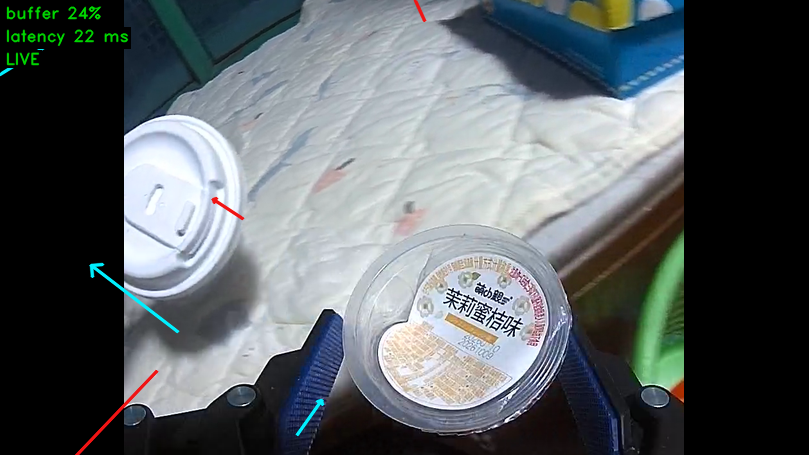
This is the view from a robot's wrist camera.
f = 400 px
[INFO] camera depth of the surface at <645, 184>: 19.4 cm
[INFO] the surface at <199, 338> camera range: 24.2 cm
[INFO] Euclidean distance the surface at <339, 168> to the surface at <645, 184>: 21.5 cm
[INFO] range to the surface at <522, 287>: 11.0 cm
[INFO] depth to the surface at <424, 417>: 9.6 cm
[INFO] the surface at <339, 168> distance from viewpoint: 30.0 cm
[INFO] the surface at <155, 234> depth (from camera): 15.5 cm
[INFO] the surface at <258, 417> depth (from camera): 7.2 cm
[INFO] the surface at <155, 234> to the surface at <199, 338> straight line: 11.8 cm
